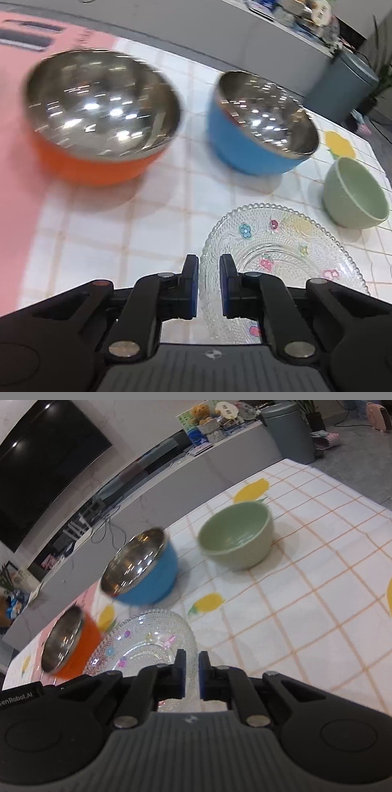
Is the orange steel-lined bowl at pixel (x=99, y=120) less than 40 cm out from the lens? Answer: yes
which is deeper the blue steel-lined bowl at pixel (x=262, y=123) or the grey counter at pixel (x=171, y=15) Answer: The grey counter is the more distant one.
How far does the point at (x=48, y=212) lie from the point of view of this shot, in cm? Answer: Estimated at 21.4 cm.
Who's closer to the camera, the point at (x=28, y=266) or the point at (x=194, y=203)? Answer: The point at (x=28, y=266), by the look of it.
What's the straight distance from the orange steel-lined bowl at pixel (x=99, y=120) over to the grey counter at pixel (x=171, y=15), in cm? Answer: roughly 124.5 cm
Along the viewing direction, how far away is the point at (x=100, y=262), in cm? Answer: Around 21.0 cm.
